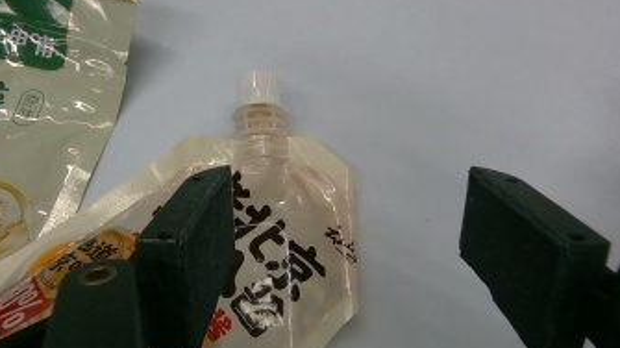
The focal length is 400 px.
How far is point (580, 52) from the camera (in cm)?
20.3
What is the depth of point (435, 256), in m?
0.148
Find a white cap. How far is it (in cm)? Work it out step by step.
Location: (258, 91)
Endpoints: (239, 88), (276, 88)
Size in the image = 276 - 239 = 37 px
Actual size ~ 1.7 cm
Distance from the camera = focal length * actual size / size in the image = 400 * 1.7 / 37 = 18.4 cm
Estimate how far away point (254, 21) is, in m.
0.209
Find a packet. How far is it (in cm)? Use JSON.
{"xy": [30, 13], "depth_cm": 17.2}
